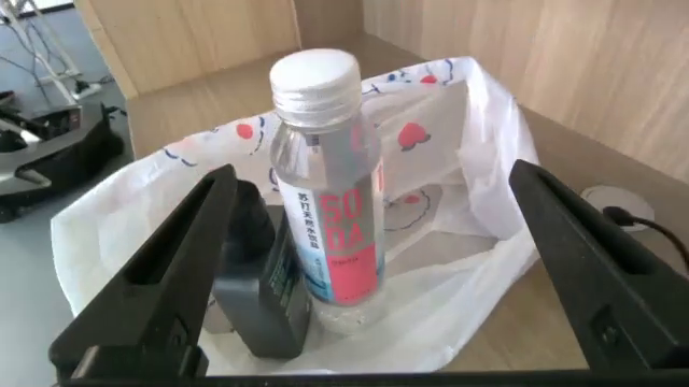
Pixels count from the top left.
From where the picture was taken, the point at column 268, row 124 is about 26.1cm away.
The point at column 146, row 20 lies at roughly 55.8cm from the camera.
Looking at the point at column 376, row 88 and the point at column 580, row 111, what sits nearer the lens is the point at column 376, row 88.
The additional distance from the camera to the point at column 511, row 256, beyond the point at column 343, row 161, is 9.1cm.
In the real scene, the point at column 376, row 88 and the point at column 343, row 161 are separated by 15.3cm, point to point.
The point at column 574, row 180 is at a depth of 39.9cm.
